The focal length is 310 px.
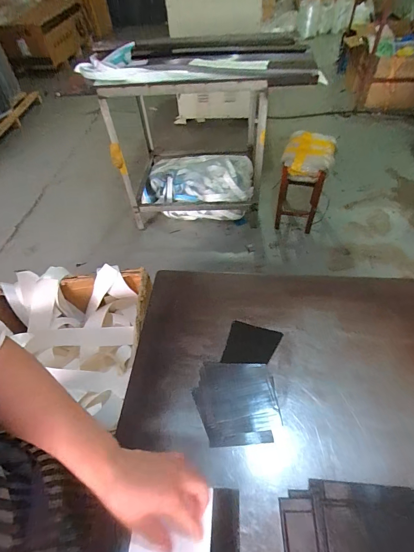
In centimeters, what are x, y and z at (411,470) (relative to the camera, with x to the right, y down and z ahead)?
(28.5, 27.1, 42.6)

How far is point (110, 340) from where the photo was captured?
88.2 centimetres

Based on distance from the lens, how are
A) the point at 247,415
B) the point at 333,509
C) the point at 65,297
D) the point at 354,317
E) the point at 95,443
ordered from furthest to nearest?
the point at 65,297, the point at 354,317, the point at 247,415, the point at 333,509, the point at 95,443

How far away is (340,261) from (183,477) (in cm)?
154.2

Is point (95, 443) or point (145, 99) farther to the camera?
point (145, 99)

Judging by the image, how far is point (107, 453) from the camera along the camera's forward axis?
1.174 feet

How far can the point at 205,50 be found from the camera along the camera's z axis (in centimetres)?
142.5

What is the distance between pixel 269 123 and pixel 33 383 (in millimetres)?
2646

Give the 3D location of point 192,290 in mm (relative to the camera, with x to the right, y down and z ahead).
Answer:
(-32, 31, 659)

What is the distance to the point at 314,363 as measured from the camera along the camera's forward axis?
540 millimetres

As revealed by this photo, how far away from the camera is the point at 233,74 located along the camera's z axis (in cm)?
134.6

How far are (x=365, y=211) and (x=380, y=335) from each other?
5.020ft

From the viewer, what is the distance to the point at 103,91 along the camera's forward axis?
1.281m

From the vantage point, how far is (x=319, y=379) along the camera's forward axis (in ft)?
1.716

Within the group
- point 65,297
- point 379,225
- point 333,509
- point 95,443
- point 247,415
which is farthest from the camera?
point 379,225

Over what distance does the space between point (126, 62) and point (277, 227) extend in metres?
1.152

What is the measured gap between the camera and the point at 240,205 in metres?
1.732

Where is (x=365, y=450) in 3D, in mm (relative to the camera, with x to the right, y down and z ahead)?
(233, 255, 448)

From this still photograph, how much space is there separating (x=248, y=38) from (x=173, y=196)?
0.854 metres

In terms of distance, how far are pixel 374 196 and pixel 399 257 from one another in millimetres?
479

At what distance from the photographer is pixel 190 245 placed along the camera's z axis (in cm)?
185.6

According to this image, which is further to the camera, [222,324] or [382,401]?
[222,324]

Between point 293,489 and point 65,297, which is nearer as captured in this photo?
point 293,489
